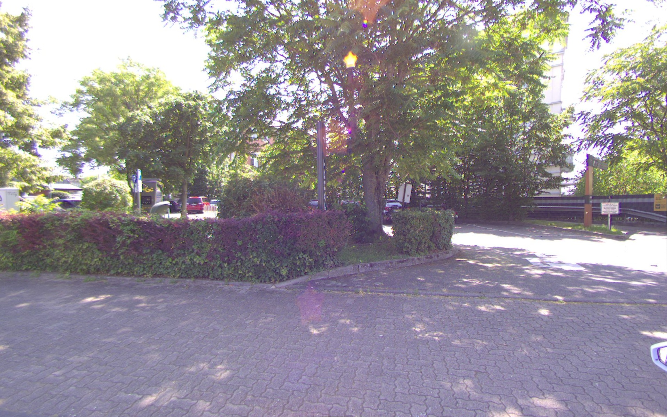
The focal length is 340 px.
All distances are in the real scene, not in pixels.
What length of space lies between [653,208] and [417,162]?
1487 cm

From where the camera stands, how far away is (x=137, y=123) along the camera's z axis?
18731mm

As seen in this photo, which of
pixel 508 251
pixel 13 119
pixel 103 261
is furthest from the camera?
pixel 13 119

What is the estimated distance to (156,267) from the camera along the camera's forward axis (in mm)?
5944

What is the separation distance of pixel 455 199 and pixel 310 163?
47.9 ft

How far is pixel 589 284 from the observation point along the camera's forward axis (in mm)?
5329

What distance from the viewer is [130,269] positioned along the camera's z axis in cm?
604

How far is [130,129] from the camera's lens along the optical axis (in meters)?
19.9

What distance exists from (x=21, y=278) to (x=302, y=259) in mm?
4722

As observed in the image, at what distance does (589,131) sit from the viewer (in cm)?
1897

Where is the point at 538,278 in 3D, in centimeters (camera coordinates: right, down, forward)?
(342, 110, 577)

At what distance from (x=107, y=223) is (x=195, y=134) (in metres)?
16.5

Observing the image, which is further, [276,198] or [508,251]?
[508,251]

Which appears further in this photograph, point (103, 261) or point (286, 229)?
point (103, 261)

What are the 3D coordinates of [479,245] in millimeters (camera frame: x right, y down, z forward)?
(4365, 1018, 10367)

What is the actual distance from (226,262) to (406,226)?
396 cm

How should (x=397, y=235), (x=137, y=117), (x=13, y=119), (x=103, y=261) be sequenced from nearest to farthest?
(x=103, y=261) → (x=397, y=235) → (x=13, y=119) → (x=137, y=117)

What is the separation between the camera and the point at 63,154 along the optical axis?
1973cm

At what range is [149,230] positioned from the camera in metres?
5.91

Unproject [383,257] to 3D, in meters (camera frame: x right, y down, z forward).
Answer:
(0.97, 0.91, 7.02)

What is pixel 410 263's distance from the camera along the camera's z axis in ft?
23.2

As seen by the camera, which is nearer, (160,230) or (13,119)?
(160,230)

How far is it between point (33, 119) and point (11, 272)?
380 inches
